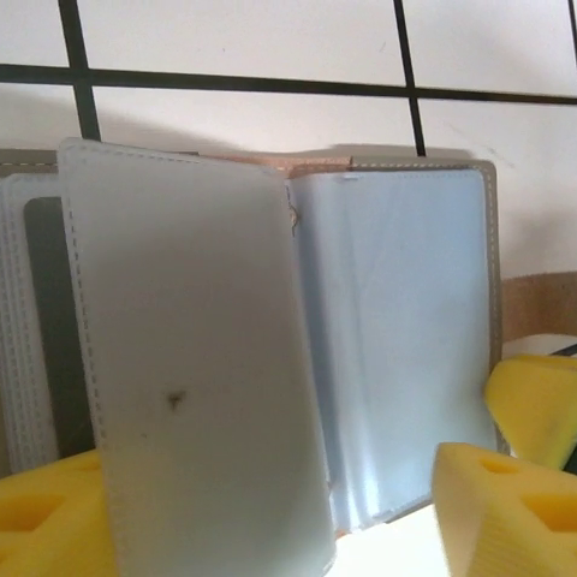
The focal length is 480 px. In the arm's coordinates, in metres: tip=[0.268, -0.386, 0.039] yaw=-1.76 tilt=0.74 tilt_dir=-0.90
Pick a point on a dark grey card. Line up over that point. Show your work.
Dark grey card: pixel (48, 325)
Going straight down, the gripper lands at: (235, 436)
Error right in the picture ≈ -0.043 m
Error up in the picture ≈ 0.027 m
Picture right, in the arm's axes = (cos(yaw), sin(yaw)) = (cos(-1.76), sin(-1.76)) = (-0.188, -0.982)
Picture up, in the arm's axes = (-sin(yaw), cos(yaw)) = (0.982, -0.188)
Move = error right · picture right + error up · picture up = -0.043 · (-0.188, -0.982) + 0.027 · (0.982, -0.188) = (0.035, 0.037) m
New position = tip + move = (0.268, -0.386) + (0.035, 0.037) = (0.303, -0.349) m
Distance to move = √(0.035² + 0.037²) = 0.051 m
Already lined up (within 0.02 m)? 0.051 ≥ 0.02, so no
